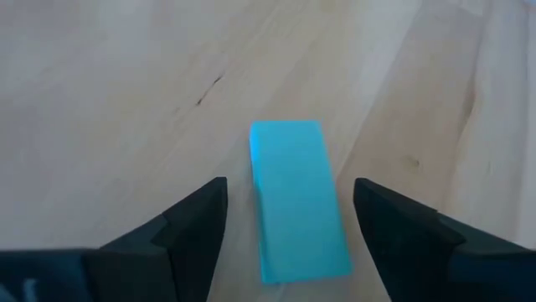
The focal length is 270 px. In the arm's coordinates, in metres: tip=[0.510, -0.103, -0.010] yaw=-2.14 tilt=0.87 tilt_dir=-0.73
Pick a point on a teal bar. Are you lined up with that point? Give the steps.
Teal bar: at (298, 197)
Where the gripper would land if lowered vertically: (294, 197)
Gap right in the image ≈ -0.001 m
Gap up in the image ≈ -0.003 m
Image right, in the arm's axes = (cos(yaw), sin(yaw)) = (cos(-2.14), sin(-2.14)) = (-0.539, -0.842)
Image up, in the arm's axes = (-sin(yaw), cos(yaw)) = (0.842, -0.539)
Move = gap right × image right + gap up × image up = -0.001 × (-0.539, -0.842) + (-0.003) × (0.842, -0.539) = (-0.002, 0.002) m
Goal = tip + move = (0.510, -0.103) + (-0.002, 0.002) = (0.508, -0.101) m
Length of the move = √((-0.002)² + 0.002²) = 0.003 m
Lined up (within 0.02 m)? 0.003 < 0.02, so yes
